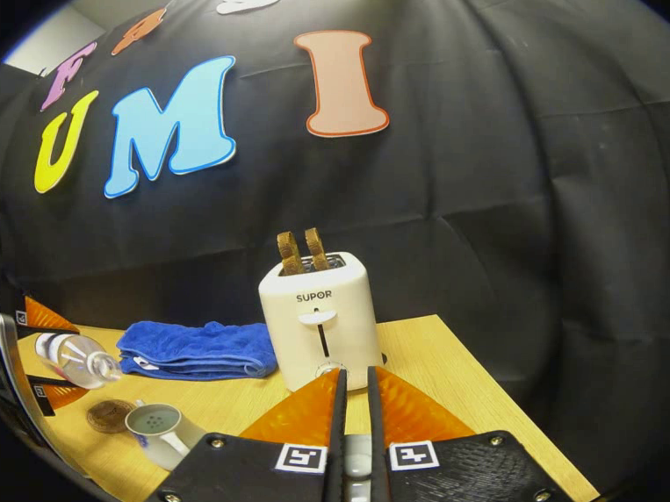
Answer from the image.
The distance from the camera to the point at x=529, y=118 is 35 cm.
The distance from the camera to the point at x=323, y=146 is 49 cm.
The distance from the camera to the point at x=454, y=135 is 46 cm.
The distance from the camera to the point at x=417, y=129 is 49 cm.
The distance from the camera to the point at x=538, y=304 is 39 cm.
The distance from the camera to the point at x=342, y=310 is 28 cm.
